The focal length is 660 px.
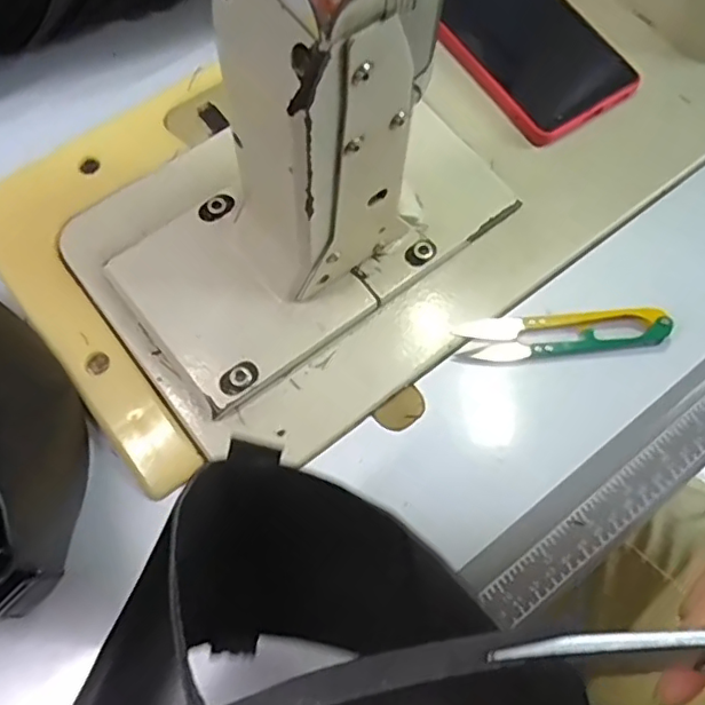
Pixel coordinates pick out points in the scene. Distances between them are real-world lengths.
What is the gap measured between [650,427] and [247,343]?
0.639ft

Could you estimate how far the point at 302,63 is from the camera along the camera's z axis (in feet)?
0.657

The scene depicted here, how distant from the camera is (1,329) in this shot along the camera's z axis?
31.4 centimetres

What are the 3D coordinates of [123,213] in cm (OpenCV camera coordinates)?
(-12.0, -7.3, 34.6)

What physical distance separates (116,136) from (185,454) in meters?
0.188

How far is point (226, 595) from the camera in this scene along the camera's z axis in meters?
0.248

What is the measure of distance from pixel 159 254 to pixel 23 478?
12.2 centimetres

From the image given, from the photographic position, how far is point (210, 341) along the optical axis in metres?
0.315

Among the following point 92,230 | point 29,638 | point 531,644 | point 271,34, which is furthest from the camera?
point 92,230

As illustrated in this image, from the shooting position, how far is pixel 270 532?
237 mm

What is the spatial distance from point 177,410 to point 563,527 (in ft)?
0.611

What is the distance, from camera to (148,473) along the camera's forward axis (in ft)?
0.996

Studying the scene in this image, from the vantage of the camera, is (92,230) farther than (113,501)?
Yes

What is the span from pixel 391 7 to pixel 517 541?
216 millimetres

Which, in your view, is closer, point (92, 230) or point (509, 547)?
point (509, 547)

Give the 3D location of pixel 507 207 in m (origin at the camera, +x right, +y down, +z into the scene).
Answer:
(0.083, -0.077, 0.352)

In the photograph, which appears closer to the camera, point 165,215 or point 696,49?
point 165,215

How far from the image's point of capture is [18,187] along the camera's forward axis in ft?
1.158

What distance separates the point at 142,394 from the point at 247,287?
0.238 ft

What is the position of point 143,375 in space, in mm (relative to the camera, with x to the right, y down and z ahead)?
(-102, 12, 320)

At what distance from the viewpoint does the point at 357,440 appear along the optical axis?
31.0 cm

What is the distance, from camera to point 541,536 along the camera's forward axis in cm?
29.1

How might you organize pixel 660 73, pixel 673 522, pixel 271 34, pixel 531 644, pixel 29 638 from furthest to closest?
pixel 673 522
pixel 660 73
pixel 29 638
pixel 271 34
pixel 531 644
